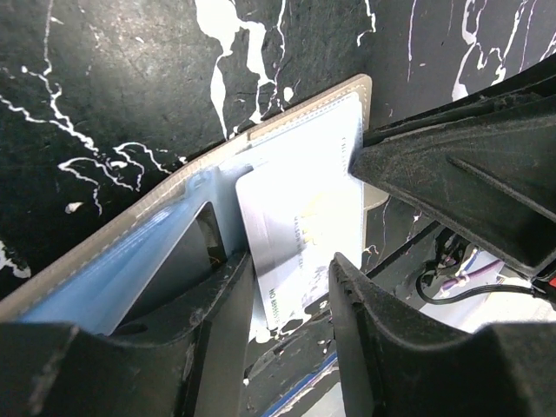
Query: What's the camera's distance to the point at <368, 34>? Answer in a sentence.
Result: The estimated depth of the point at <368, 34> from the camera is 5.3 inches.
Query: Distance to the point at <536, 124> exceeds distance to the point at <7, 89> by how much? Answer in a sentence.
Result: The point at <536, 124> is farther from the camera than the point at <7, 89> by 1.5 inches.
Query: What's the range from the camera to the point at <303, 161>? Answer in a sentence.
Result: From the look of it, the point at <303, 161> is 5.4 inches from the camera.
